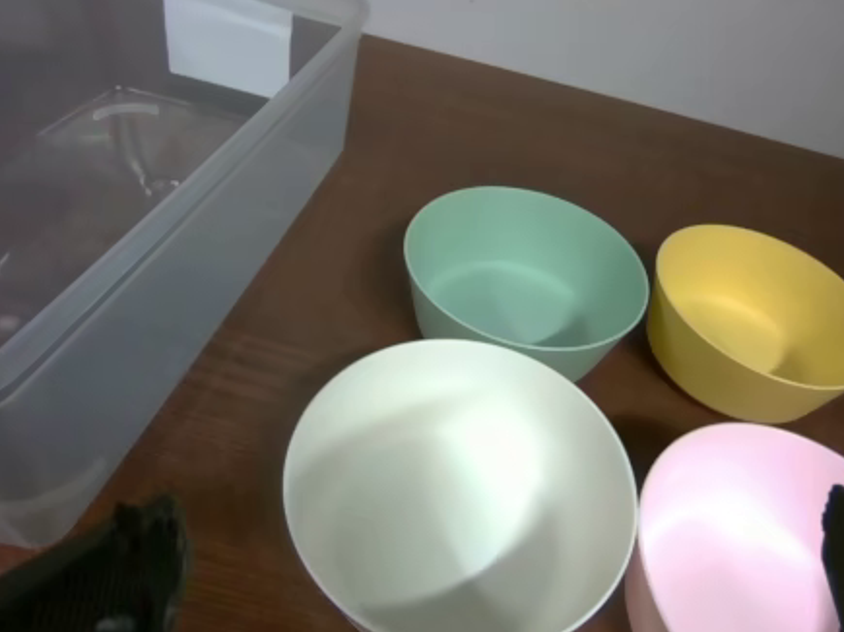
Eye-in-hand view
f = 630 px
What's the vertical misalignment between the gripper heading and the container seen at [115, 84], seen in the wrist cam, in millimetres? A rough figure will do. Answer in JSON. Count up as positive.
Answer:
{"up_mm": 27}
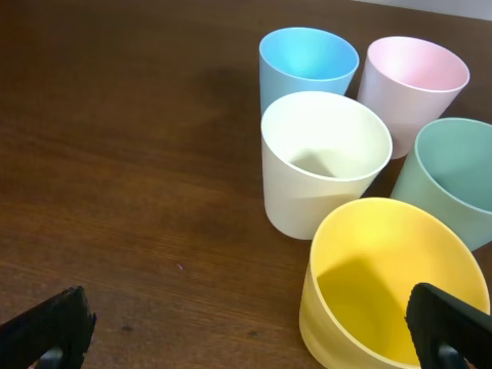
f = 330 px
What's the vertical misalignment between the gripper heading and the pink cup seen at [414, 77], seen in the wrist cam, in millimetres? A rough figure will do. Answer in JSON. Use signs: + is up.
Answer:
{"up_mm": 30}
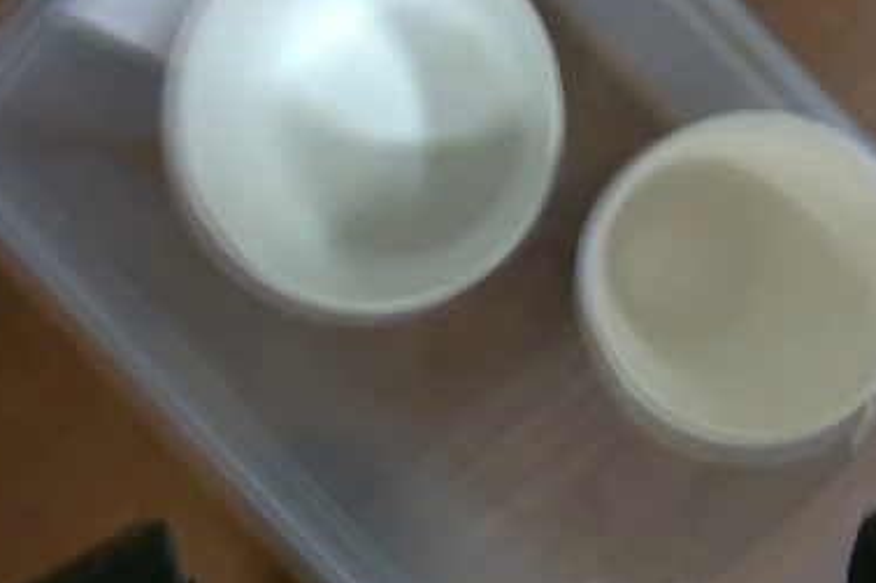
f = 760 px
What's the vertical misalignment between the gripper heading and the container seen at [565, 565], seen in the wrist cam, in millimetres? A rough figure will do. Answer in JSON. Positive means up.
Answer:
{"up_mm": -168}
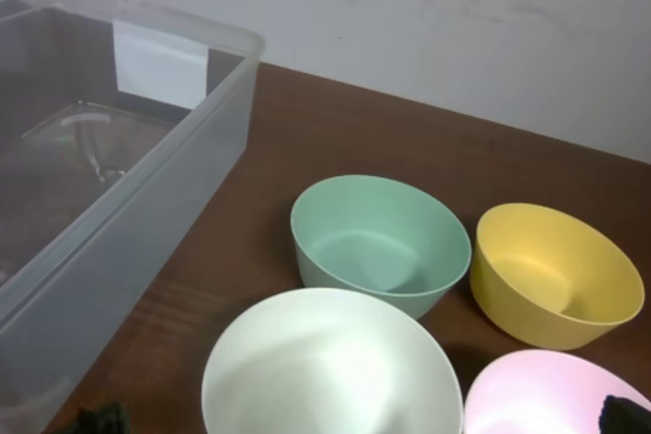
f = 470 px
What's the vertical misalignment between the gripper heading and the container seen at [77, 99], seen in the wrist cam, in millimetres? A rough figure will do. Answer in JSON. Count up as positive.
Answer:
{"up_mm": 27}
